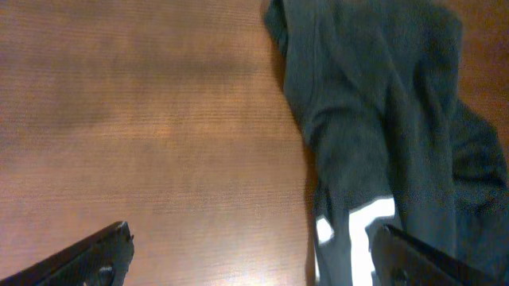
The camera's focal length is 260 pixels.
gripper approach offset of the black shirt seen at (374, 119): 0.122 metres
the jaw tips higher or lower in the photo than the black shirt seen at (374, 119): Lower
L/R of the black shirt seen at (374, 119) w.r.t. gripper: Right
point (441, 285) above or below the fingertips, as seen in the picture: Below
